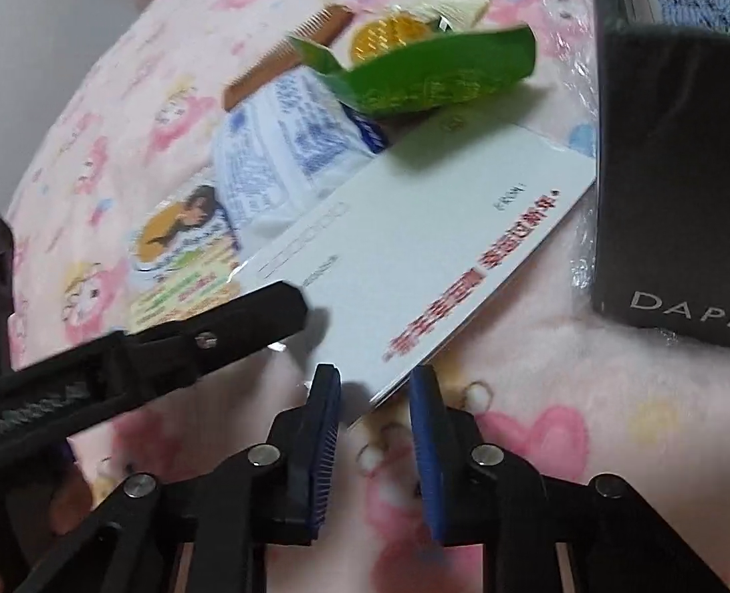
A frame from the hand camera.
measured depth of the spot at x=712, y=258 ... 70mm.
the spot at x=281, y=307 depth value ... 136mm.
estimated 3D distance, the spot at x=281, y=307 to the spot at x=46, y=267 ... 353mm.
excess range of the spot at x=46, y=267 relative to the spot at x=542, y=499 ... 262mm.
